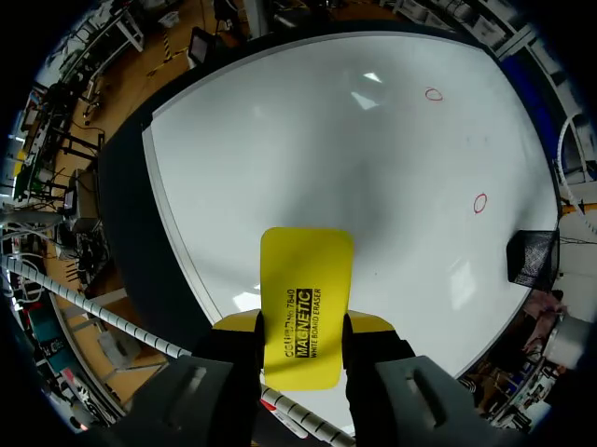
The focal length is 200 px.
[INFO] estimated depth of the surface at (370, 86) (cm): 18
[INFO] the surface at (244, 73) distance to camera (cm): 18
[INFO] the surface at (237, 178) z distance from camera (cm): 18
[INFO] depth of the surface at (209, 180) (cm): 18
[INFO] the surface at (166, 250) depth estimate (cm): 18
